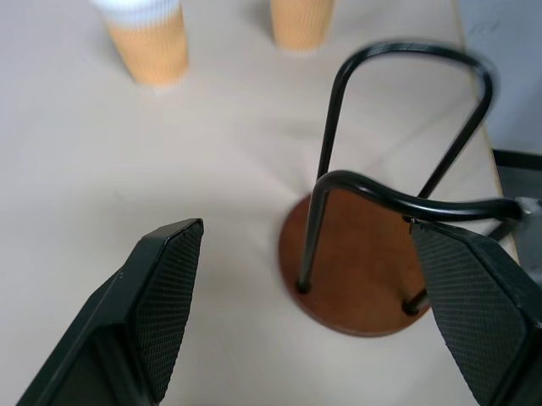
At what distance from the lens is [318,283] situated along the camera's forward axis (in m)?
0.213

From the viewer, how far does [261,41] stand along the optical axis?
0.354 meters

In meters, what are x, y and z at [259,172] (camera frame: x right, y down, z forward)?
(-0.009, -0.025, 0.267)

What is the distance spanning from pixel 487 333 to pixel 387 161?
0.697ft

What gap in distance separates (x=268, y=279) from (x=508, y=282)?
6.71 inches

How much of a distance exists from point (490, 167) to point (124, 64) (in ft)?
1.152

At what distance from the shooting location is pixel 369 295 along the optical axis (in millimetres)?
209

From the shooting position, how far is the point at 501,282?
2.57 inches

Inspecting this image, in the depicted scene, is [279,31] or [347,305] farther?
[279,31]

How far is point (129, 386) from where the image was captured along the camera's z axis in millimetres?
63

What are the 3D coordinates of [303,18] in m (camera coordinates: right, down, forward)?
(0.030, -0.175, 0.310)

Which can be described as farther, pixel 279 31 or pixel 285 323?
pixel 279 31

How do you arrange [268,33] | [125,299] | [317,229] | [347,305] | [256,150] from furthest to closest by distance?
[268,33]
[256,150]
[347,305]
[317,229]
[125,299]

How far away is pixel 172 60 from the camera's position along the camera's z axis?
299mm

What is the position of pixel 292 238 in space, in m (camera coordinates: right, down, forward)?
(0.015, 0.023, 0.228)

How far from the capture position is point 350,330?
19.9cm

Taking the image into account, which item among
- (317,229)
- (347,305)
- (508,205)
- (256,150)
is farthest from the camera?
(256,150)

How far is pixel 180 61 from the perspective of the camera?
30.8cm

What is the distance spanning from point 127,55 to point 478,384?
32.4 centimetres

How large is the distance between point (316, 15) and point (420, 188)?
0.618ft

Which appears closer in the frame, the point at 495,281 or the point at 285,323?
the point at 495,281

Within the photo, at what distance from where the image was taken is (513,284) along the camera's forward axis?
0.064 m
